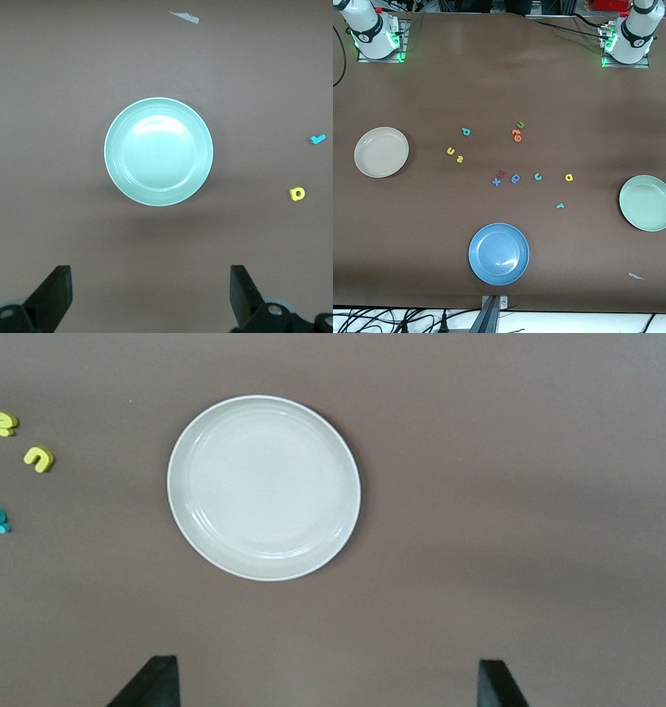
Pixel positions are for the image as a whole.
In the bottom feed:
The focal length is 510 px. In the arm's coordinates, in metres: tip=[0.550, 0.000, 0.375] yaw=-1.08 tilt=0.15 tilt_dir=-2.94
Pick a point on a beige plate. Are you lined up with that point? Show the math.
Beige plate: at (265, 488)
Spot straight below the gripper: (367, 452)
Offset right in the picture ≈ -0.109 m
Offset up in the picture ≈ -0.038 m
Picture right, in the arm's axes = (cos(yaw), sin(yaw)) = (cos(-1.08), sin(-1.08)) = (0.471, -0.882)
Picture up, in the arm's axes = (-sin(yaw), cos(yaw)) = (0.882, 0.471)
Move = offset right * picture right + offset up * picture up = -0.109 * (0.471, -0.882) + (-0.038) * (0.882, 0.471) = (-0.085, 0.078) m
New position = tip + move = (0.550, 0.000) + (-0.085, 0.078) = (0.465, 0.078) m
Distance to move = sqrt((-0.085)^2 + 0.078^2) = 0.115 m
Lined up (within 0.02 m)? 0.115 >= 0.02, so no
